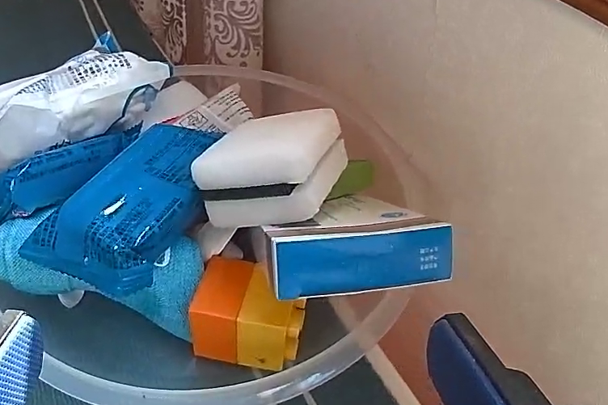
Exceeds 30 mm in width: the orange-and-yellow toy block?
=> yes
